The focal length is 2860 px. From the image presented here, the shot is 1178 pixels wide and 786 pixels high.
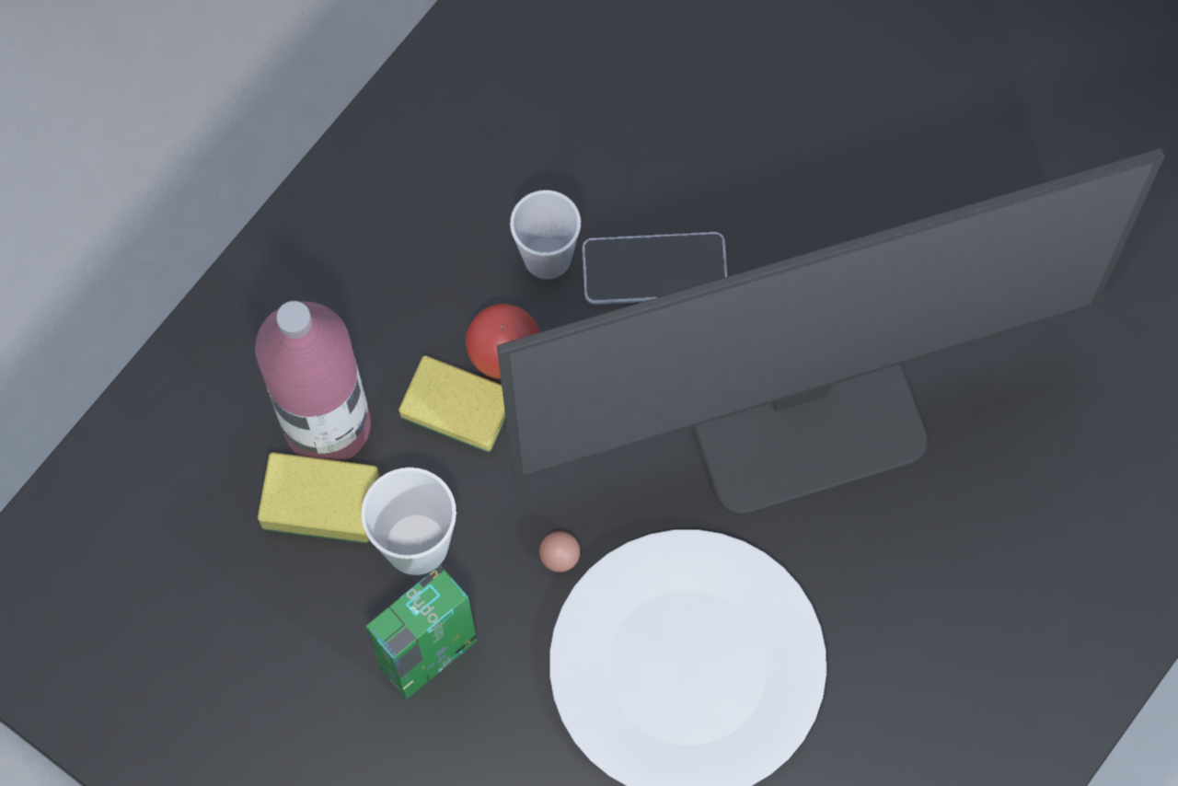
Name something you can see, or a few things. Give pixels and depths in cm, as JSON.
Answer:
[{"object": "plate", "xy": [687, 662], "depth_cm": 278.6}, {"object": "sponge", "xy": [455, 404], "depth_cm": 285.1}]

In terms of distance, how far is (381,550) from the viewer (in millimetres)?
2718

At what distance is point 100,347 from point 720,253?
1.08m

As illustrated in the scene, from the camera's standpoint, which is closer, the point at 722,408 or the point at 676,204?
the point at 722,408

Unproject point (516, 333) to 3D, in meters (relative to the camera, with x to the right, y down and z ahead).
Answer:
(-0.071, -0.059, 2.829)

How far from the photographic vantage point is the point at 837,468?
284.1cm

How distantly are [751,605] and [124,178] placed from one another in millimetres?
1322

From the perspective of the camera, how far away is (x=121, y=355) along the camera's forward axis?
3.68 m

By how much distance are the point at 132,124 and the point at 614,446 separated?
4.134 ft

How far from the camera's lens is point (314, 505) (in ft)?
9.21

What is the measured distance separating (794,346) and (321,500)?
0.50 meters

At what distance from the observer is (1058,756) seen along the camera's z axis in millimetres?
2757

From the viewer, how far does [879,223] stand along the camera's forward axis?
2935 millimetres

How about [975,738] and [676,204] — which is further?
[676,204]

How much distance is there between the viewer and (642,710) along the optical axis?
9.092ft

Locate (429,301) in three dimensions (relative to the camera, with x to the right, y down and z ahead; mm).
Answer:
(-163, -93, 2913)

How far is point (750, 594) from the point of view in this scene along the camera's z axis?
9.192ft
